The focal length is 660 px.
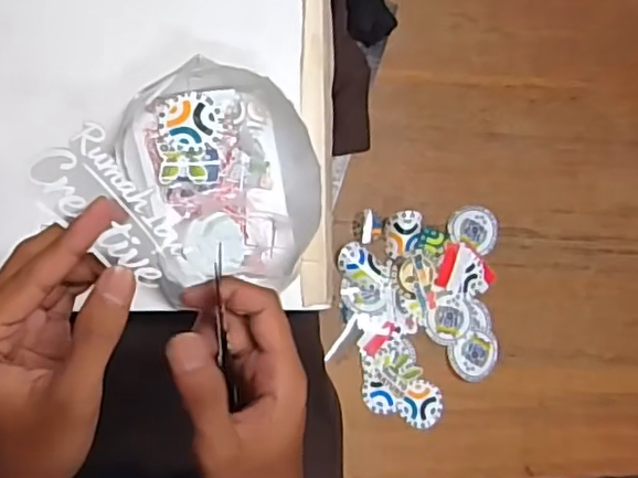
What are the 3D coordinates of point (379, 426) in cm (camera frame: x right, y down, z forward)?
(6.3, 21.6, 76.8)

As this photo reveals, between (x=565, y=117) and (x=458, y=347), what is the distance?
0.320 m

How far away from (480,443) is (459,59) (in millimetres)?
458

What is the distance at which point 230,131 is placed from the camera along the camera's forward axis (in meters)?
0.567

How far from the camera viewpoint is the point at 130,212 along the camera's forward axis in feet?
0.979

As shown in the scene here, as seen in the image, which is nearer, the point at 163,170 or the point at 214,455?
the point at 214,455

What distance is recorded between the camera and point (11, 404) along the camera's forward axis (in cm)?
27.6

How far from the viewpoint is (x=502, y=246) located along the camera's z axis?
840mm

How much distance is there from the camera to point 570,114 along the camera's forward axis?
35.29 inches

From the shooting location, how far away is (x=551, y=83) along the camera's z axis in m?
0.897

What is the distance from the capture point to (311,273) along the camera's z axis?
592 millimetres

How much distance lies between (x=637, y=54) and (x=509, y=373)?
43.7 centimetres

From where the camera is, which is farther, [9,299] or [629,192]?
[629,192]

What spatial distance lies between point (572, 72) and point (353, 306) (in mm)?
413

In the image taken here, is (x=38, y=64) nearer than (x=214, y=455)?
No

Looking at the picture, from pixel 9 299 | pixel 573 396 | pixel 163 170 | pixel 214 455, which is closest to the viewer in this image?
pixel 9 299

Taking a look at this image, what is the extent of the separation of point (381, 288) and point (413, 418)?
15.3 centimetres

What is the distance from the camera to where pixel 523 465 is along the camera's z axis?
0.810m

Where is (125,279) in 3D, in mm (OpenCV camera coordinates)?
(-90, 19, 293)

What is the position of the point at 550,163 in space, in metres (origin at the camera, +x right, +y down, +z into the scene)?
(0.270, -0.088, 0.873)

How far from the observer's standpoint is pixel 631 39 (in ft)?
3.048

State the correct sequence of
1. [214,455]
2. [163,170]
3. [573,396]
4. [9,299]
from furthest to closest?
[573,396] > [163,170] > [214,455] > [9,299]

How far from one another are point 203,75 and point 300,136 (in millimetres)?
95
